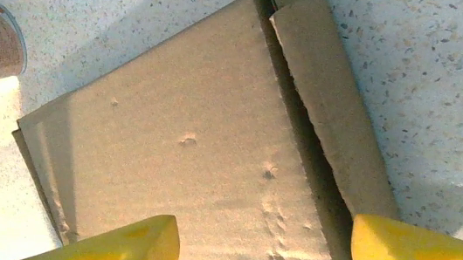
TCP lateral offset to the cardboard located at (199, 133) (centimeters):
3.0 to the left
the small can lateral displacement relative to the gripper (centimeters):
25.1 to the left
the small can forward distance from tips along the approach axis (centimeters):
24.4
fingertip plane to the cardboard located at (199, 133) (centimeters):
7.1
